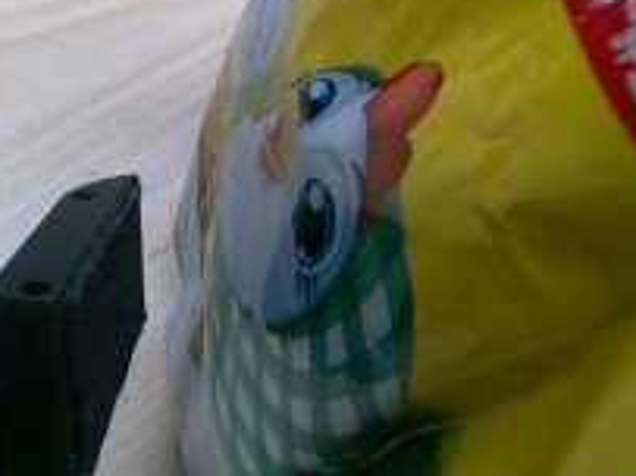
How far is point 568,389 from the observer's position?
4.8 centimetres

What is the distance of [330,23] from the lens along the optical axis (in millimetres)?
67

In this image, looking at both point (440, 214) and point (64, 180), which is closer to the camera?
point (440, 214)

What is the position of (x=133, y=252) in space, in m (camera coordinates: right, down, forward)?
(-0.027, 0.002, 0.096)

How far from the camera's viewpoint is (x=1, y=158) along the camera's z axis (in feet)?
0.513

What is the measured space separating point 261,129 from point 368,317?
2.9 centimetres

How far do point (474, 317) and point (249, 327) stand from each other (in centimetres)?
3.6

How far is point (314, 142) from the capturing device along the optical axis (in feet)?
0.215

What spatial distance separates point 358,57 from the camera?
0.063 metres

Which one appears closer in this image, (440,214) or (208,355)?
(440,214)

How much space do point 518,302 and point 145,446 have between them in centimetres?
10.6

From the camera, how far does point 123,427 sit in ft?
0.444

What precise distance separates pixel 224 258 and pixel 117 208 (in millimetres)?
17

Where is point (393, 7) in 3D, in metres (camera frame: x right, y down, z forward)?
(0.007, -0.020, 0.060)

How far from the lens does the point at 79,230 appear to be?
0.281 feet

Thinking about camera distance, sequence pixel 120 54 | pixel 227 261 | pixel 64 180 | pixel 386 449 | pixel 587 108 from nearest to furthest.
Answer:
pixel 587 108 → pixel 386 449 → pixel 227 261 → pixel 64 180 → pixel 120 54

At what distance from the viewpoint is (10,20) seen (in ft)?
0.589

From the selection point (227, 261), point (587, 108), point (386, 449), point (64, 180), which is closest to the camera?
point (587, 108)

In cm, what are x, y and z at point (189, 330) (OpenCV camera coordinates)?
(-2.3, 1.6, 12.0)

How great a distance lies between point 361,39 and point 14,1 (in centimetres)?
15.7

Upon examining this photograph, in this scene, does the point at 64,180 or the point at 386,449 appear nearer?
the point at 386,449

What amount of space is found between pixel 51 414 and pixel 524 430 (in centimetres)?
5.1

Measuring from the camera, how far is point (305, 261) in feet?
0.219
